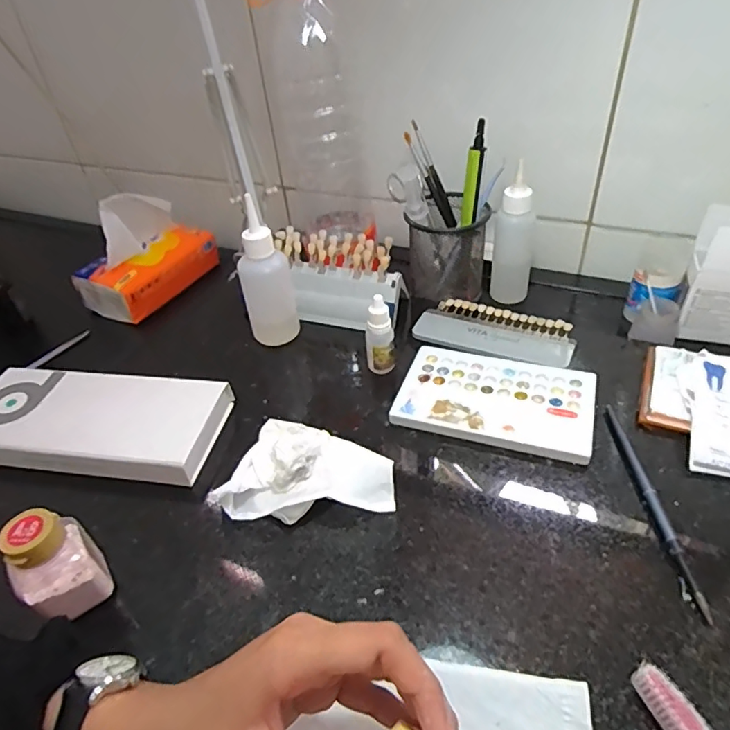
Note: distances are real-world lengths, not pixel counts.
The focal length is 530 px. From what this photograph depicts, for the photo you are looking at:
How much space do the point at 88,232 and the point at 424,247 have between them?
71.9cm

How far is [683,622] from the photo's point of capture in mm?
300

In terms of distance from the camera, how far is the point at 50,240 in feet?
3.166

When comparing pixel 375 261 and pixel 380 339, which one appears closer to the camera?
pixel 380 339

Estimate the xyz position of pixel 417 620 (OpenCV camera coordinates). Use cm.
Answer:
(3.2, 15.2, 31.4)

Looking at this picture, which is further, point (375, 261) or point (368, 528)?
point (375, 261)

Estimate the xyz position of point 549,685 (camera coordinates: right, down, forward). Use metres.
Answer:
(0.099, 0.171, 0.281)

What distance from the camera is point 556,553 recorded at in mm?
337

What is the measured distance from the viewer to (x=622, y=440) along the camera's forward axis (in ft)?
1.294

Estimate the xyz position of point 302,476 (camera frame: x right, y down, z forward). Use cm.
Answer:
(-4.5, 8.1, 37.9)

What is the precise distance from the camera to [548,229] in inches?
23.30

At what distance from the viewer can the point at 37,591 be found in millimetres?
308

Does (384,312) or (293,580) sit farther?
(384,312)

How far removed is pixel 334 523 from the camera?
372 millimetres

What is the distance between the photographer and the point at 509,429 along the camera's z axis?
0.408 metres

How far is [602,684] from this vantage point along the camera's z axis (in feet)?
0.916

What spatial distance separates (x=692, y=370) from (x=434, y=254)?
27.4 cm

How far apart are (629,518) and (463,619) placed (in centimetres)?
13.4

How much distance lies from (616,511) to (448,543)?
117 mm

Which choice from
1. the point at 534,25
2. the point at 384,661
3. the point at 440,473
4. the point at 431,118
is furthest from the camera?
the point at 431,118

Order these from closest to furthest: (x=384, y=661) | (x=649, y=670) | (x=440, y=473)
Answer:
(x=384, y=661), (x=649, y=670), (x=440, y=473)

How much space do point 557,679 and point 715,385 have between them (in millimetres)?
255

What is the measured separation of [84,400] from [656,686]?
1.478ft
